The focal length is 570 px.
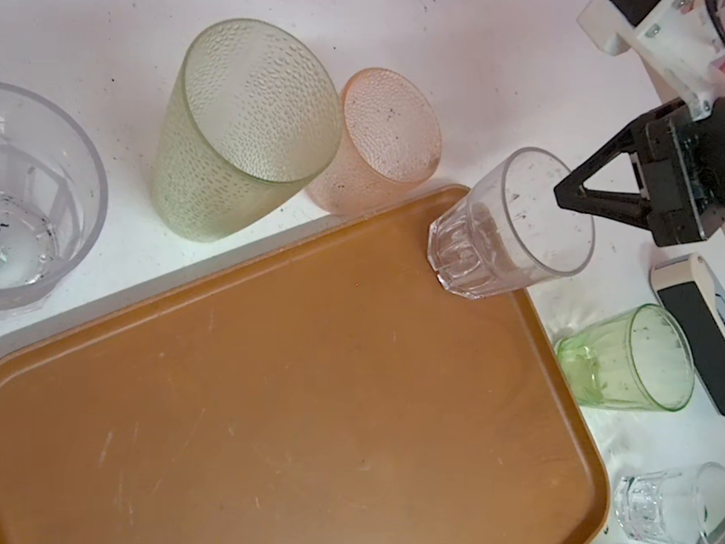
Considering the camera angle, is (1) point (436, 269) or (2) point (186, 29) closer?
(2) point (186, 29)

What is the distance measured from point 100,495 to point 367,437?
15.9 centimetres

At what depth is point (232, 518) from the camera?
12.20 inches

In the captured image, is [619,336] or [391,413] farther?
[619,336]

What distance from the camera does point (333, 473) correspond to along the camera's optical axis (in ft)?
1.142

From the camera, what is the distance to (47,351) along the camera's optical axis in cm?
28.1

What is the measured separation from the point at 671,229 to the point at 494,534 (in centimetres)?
22.0

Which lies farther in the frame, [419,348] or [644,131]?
[419,348]

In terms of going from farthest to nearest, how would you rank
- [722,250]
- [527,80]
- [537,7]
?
1. [722,250]
2. [537,7]
3. [527,80]

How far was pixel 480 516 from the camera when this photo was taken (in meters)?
0.397

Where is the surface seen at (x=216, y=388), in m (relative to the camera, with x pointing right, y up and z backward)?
(-0.084, -0.062, -0.323)

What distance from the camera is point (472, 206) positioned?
379 millimetres

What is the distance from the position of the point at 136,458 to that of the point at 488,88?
0.412 meters

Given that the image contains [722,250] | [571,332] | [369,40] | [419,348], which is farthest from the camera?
[722,250]

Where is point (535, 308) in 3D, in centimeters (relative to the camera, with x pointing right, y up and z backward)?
(14.2, -2.8, -48.2)

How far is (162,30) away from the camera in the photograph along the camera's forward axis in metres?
0.367

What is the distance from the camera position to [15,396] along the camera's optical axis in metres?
0.270

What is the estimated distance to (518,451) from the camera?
430mm

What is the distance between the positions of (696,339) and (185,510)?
1.615 feet

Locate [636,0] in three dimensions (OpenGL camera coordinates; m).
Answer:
(0.150, 0.140, -0.321)

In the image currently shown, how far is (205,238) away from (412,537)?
21.6 cm

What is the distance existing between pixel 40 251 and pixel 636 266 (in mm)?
519

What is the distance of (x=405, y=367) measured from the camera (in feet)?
1.297
